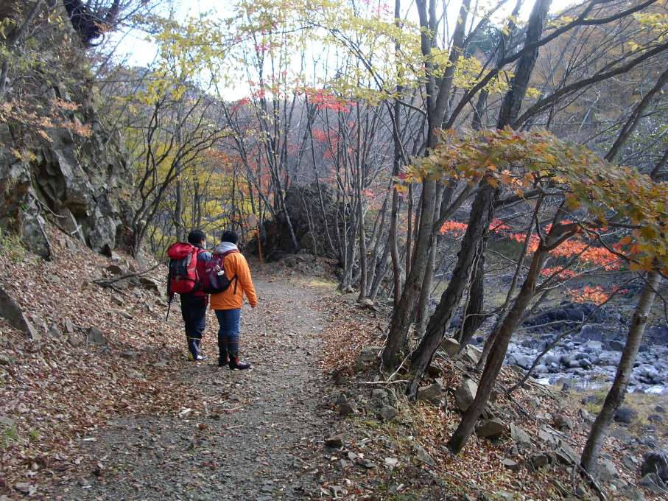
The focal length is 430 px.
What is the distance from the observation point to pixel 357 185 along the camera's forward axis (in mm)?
11891

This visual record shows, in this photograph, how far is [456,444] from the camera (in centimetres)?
435

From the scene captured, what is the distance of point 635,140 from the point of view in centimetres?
909

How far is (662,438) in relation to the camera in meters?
9.33

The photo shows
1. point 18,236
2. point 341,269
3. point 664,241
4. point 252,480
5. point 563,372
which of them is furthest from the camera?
point 341,269

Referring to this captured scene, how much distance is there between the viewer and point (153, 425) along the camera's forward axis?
4156 mm

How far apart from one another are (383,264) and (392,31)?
26.9 feet

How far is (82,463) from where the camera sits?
10.9 feet

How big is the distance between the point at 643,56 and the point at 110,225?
33.5 ft

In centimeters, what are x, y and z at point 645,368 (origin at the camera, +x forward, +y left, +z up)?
(1316, -952, -361)

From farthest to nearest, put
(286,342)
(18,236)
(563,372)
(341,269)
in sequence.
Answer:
1. (341,269)
2. (563,372)
3. (286,342)
4. (18,236)

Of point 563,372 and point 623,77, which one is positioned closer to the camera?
point 623,77

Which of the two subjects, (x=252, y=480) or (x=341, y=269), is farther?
(x=341, y=269)

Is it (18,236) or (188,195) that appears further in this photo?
(188,195)

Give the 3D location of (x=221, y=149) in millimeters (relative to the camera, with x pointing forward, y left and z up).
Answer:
(23109, 6051, 5398)

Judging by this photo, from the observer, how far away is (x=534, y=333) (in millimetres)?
17266

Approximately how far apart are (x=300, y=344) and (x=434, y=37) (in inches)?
213

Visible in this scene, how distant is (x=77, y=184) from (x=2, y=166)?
218 centimetres

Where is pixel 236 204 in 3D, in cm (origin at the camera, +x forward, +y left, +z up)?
(2541, 574, 272)

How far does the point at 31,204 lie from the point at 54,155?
214cm

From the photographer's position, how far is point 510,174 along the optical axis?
3561 millimetres

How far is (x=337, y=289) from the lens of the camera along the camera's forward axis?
15.7m

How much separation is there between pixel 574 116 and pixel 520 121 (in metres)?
6.90
